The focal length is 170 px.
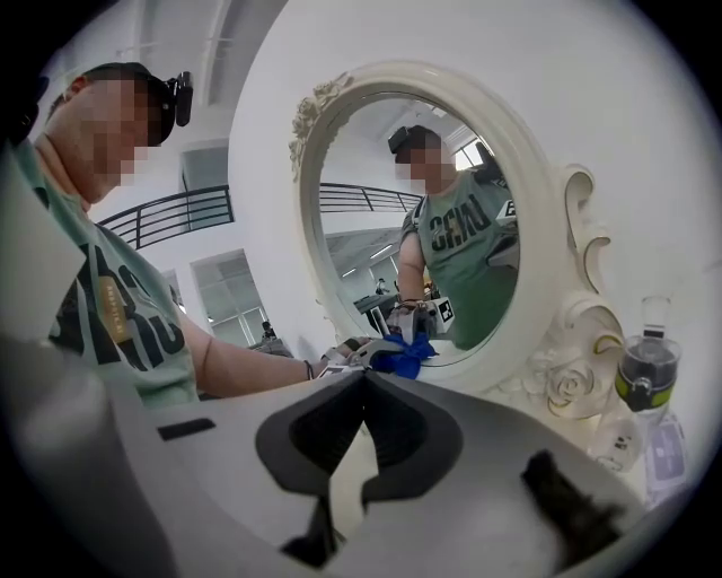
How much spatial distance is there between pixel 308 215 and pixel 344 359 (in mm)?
381

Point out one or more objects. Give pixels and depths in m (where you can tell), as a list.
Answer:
- small clear bottle (645, 383)
- cloth (403, 357): 0.307 m
- mirror (440, 216)

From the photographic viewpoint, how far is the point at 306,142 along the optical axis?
0.316 m

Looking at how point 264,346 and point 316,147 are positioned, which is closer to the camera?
point 316,147

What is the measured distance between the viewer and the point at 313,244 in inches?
18.10

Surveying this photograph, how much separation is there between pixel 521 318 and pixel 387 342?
0.225m

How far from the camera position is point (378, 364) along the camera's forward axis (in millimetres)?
319

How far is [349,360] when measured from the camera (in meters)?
0.285

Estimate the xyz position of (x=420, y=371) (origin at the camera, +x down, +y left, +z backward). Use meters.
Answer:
(0.168, -0.113, -0.311)

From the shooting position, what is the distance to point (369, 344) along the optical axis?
30.9 centimetres

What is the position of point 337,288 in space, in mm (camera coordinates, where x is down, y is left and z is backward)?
(2, 73, -474)

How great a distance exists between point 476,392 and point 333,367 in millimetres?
240

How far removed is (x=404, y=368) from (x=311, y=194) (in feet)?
1.554

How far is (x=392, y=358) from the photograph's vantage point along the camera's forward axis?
0.313 m

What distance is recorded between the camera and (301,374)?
0.312 metres

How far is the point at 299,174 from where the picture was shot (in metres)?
0.371
